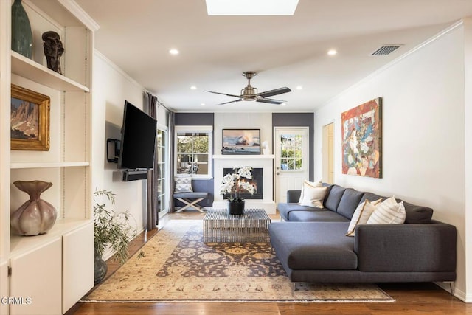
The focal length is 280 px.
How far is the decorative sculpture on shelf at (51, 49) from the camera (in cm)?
214.8
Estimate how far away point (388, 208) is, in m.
2.693
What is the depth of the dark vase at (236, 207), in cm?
429.7
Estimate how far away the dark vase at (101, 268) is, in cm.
277.9
